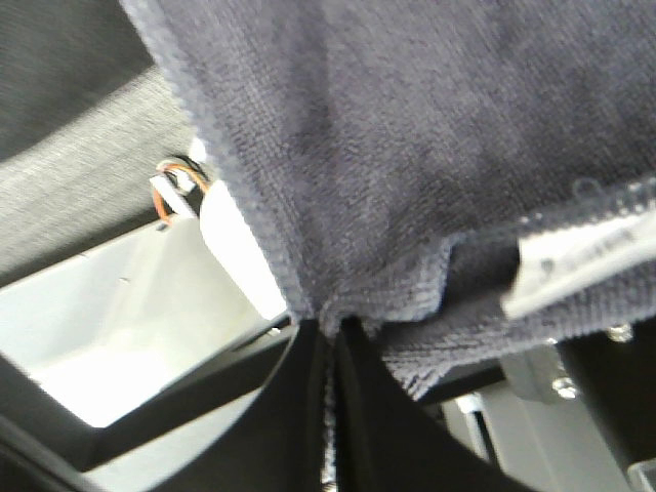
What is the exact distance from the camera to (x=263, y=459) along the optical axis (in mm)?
65

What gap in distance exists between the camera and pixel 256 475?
61mm

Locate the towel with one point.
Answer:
(409,134)

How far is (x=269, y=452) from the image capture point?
0.220ft

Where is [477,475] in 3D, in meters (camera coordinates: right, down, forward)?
(0.018, 0.030, 0.061)

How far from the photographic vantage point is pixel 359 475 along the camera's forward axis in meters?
0.062

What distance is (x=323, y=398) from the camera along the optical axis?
8.8cm

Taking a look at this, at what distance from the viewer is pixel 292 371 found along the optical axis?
0.091 metres

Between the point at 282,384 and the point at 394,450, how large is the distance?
2.5 cm

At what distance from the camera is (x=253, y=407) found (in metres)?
0.080

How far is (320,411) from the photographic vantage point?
3.17 inches

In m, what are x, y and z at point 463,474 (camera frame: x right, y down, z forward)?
(0.017, 0.030, 0.062)
